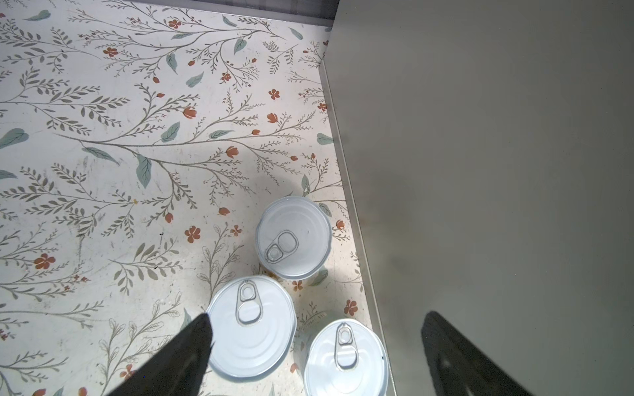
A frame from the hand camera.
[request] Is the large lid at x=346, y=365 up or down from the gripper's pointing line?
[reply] down
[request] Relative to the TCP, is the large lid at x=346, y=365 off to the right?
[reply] yes
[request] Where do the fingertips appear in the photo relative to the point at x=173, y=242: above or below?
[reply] below
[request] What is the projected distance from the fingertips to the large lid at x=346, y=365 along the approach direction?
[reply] approximately 1.9 in
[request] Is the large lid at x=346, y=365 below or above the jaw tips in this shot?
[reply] below
